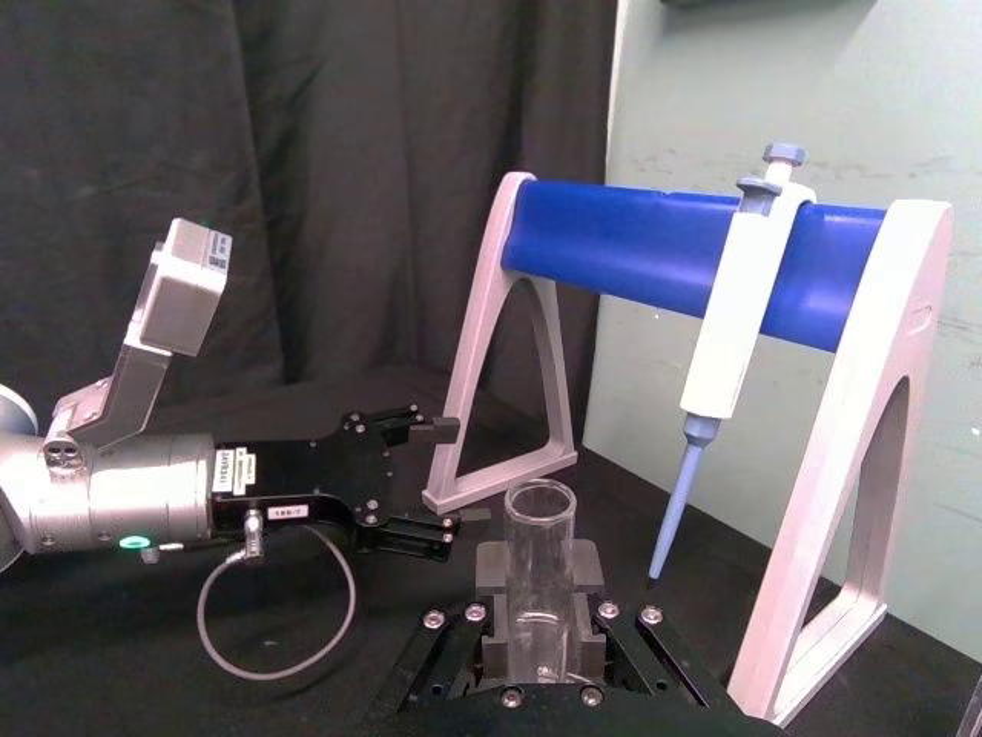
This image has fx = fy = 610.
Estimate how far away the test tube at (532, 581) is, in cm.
13.9
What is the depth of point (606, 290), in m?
0.405
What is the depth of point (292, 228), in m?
0.735
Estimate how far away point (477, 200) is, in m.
0.843
